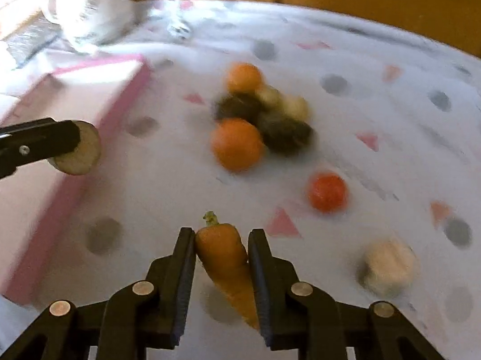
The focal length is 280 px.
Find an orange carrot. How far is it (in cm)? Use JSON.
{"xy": [225, 262], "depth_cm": 10.6}
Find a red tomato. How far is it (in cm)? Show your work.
Pixel: (327, 191)
Opposite edges: (327, 171), (327, 214)
Size in the image = 214 − 171 = 43 px
Physical size ≈ 2.9 cm
Depth = focal length × physical size / size in the image = 280 × 2.9 / 43 = 18.9 cm
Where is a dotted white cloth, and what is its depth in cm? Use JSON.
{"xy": [429, 141], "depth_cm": 21.5}
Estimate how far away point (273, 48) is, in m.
0.32
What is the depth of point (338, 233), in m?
0.17
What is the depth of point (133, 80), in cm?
28.8
